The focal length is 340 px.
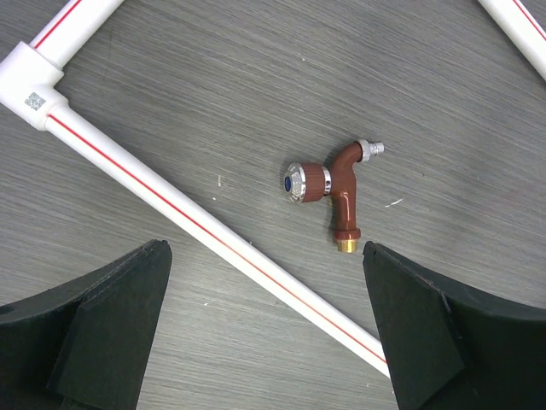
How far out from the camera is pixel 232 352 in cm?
33.1

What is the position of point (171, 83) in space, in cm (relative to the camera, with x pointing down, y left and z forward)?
(-11.2, 9.2, 30.2)

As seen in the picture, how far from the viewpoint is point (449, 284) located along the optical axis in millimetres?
93

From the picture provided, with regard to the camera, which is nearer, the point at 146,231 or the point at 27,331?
the point at 27,331

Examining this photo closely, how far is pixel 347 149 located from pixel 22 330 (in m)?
0.30

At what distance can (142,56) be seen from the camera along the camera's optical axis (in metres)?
0.29

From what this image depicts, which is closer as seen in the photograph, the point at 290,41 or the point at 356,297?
the point at 290,41

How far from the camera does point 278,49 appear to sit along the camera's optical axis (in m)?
0.32

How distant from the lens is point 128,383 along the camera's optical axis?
10.5 cm

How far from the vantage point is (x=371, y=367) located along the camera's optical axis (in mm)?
368

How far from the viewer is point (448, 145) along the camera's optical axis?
14.60 inches

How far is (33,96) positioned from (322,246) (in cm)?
27.9

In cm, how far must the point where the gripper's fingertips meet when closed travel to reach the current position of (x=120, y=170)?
18.1

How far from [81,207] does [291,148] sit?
199mm

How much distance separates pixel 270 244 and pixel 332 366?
0.15 m

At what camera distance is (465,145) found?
37.6cm

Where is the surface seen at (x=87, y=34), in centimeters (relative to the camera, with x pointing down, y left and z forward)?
(-13.7, 14.9, 26.4)

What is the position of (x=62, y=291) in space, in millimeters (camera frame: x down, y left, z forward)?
(22, 55, 87)

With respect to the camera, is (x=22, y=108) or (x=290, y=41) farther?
(x=290, y=41)

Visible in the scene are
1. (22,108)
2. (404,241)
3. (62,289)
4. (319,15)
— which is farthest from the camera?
(404,241)

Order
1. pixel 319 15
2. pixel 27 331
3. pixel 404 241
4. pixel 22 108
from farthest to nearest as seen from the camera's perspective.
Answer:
pixel 404 241
pixel 319 15
pixel 22 108
pixel 27 331

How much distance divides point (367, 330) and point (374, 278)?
0.858 ft

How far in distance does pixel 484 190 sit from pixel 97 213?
1.350 feet

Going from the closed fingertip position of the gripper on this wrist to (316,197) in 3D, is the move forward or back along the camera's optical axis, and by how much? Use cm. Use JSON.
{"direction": "forward", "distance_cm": 16.0}

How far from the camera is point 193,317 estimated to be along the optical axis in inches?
12.61

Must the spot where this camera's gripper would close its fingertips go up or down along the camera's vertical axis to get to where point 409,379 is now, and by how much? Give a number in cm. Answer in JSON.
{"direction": "down", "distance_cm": 3.4}

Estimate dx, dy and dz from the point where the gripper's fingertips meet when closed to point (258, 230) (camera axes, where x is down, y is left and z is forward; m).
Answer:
(0.005, 0.011, 0.180)
